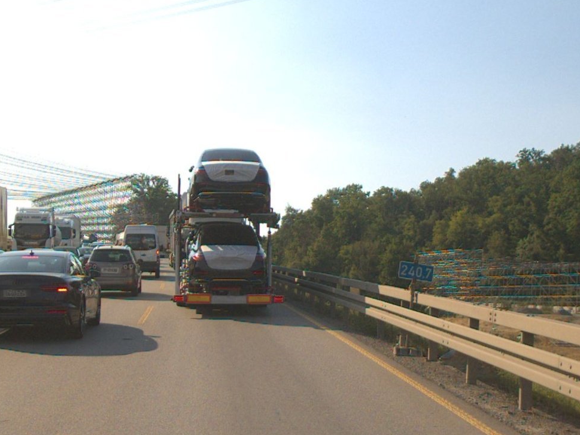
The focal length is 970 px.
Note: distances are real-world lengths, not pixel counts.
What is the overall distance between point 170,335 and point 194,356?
10.2 ft

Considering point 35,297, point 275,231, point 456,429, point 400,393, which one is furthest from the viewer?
point 275,231

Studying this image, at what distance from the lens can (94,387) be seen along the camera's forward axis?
10.6 metres

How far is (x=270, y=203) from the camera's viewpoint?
73.3 ft

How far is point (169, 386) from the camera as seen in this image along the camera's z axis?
425 inches

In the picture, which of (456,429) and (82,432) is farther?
(456,429)

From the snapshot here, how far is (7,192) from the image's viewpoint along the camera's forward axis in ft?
140

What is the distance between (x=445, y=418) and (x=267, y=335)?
334 inches

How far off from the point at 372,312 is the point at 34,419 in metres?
9.65

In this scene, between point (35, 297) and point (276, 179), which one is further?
point (276, 179)

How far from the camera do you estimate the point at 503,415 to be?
9533 mm

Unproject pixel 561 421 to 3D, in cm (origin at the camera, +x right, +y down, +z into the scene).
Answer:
(268, 193, 963)

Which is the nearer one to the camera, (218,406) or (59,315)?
(218,406)

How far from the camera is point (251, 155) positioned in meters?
21.8

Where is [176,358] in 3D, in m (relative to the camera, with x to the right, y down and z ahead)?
(-1.60, 1.89, 13.54)

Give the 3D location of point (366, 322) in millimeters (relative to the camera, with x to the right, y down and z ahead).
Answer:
(1533, 2028, 19611)

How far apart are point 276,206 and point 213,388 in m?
12.0

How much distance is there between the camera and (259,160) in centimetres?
2197

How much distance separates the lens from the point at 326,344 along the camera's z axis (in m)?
15.7

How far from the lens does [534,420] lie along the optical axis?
30.8 ft

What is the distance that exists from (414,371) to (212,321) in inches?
362

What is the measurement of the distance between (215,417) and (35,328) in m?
6.83

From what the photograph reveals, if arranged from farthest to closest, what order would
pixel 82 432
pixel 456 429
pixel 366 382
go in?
pixel 366 382 > pixel 456 429 > pixel 82 432
